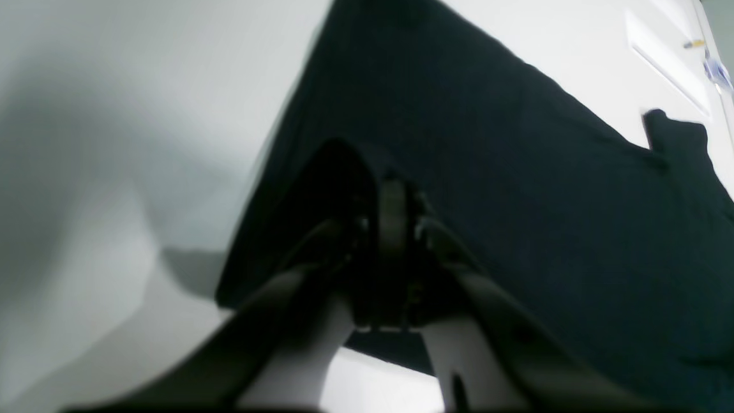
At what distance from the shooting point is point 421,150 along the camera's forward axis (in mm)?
248

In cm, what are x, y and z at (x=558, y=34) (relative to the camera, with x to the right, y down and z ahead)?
(22.5, -20.2, 39.4)

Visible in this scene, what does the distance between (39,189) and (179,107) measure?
0.073 m

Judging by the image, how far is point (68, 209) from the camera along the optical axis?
16.1 cm

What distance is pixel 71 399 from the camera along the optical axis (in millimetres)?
139

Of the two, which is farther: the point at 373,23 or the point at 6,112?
the point at 373,23

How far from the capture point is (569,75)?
0.372m

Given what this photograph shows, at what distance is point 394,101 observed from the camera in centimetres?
26.4

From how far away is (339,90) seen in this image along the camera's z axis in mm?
244

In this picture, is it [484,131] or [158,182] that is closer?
[158,182]

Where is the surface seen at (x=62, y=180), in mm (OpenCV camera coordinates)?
(-139, -12, 164)

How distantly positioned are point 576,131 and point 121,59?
0.366m

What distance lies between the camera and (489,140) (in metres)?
0.284

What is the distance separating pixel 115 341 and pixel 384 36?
0.263m

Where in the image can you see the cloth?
[512, 165]

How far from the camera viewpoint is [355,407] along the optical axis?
180 mm

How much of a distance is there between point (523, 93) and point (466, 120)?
84 millimetres

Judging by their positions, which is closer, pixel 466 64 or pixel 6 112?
pixel 6 112
